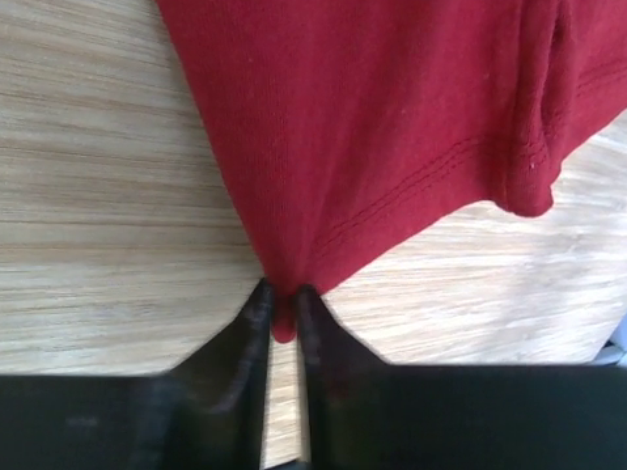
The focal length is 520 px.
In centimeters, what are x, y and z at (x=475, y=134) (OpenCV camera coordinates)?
(5.3, -3.3, 16.9)

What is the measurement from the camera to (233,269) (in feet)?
0.473

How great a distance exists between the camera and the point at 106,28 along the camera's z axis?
94 mm

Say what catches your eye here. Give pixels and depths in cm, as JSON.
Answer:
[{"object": "dark red t-shirt", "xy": [375, 88], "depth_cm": 13.5}]

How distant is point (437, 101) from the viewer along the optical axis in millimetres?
152

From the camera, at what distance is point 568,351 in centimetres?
36.4

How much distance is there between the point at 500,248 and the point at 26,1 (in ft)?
0.646

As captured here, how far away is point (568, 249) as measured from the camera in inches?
10.57

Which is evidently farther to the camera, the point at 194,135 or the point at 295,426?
the point at 295,426

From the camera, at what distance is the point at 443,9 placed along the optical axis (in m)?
0.129

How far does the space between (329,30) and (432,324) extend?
14.7 cm

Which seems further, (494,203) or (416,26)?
(494,203)

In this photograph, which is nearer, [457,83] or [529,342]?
[457,83]

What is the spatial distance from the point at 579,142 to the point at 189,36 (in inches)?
6.53

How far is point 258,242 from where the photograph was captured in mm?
134

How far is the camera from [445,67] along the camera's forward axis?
147mm

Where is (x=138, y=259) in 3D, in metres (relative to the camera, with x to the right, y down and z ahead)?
(-0.043, 0.006, 0.125)

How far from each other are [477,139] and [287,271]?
78 millimetres
